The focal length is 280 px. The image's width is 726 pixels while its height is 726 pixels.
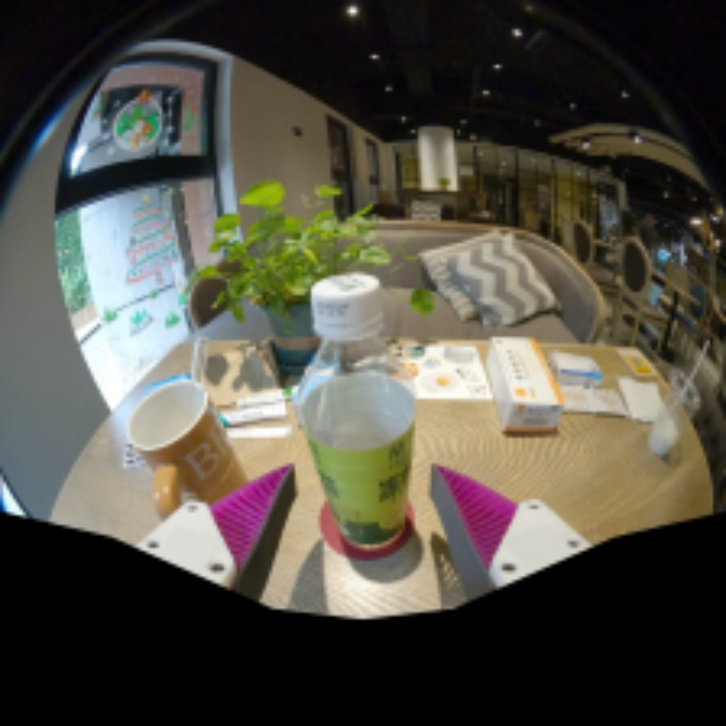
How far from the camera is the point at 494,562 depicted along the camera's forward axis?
2.45 inches

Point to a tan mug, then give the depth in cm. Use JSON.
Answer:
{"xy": [179, 439], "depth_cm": 16.5}

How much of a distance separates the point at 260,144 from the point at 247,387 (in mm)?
2021

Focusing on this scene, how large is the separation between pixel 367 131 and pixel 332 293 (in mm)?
5557

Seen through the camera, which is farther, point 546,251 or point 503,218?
point 503,218

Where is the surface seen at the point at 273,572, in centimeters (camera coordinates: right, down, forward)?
(-8.1, 18.8, 18.9)

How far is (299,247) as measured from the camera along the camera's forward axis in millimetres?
344

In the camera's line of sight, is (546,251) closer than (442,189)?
Yes

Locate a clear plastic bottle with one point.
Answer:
[358, 439]

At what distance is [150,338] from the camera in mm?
1064

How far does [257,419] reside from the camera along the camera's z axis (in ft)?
1.17

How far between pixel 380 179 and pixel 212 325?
213.68 inches

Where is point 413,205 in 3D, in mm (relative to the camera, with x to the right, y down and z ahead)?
(651, -2092, 3363)

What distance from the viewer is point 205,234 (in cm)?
137.2

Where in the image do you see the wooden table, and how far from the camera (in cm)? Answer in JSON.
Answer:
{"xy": [568, 465], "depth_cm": 25.1}

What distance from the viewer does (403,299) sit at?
1249 mm

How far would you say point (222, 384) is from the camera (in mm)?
407

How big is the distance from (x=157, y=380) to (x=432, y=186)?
5.04 m

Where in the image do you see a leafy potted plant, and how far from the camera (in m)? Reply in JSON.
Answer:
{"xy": [293, 254], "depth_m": 0.354}

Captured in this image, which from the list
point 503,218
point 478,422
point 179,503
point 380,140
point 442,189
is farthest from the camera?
point 503,218

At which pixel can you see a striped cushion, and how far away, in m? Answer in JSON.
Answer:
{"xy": [487, 280], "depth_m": 1.042}

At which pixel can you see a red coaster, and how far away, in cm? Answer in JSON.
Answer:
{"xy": [367, 552], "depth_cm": 20.7}

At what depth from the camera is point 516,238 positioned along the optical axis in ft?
3.84
